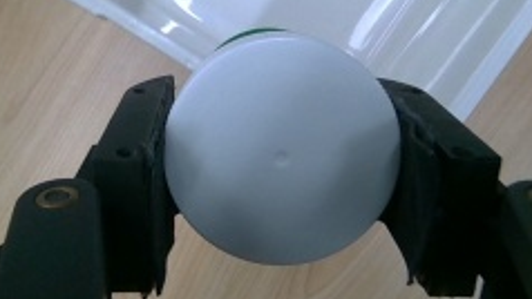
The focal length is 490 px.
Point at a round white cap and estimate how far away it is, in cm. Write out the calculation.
Position in the image: (285, 139)
Endpoints: (166, 147), (399, 147)
Size in the image = 399 - 166 = 233 px
Real size: about 4.3 cm
Distance from the camera = focal length * real size / size in the image = 490 * 4.3 / 233 = 9.0 cm
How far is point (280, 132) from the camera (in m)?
0.087
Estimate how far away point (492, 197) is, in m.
0.075
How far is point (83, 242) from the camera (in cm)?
6.3
